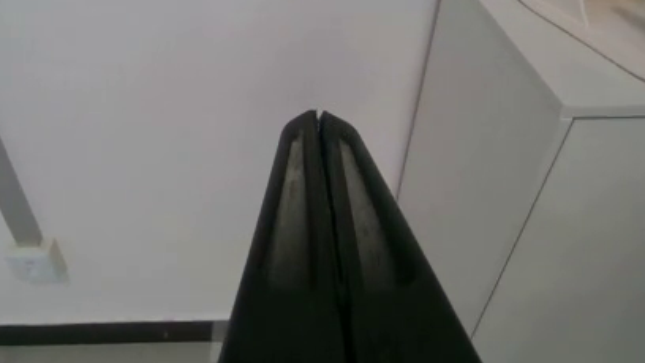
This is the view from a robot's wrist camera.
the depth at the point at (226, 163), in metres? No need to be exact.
Estimated at 0.58 metres.
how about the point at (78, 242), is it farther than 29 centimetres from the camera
Yes.
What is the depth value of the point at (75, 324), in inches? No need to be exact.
Roughly 29 inches from the viewpoint.
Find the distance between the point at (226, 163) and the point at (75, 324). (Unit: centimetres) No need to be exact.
I'd say 38 centimetres.
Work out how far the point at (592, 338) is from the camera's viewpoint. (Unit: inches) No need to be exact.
Looks like 19 inches.
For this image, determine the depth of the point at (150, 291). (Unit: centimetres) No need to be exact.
Around 71 centimetres.
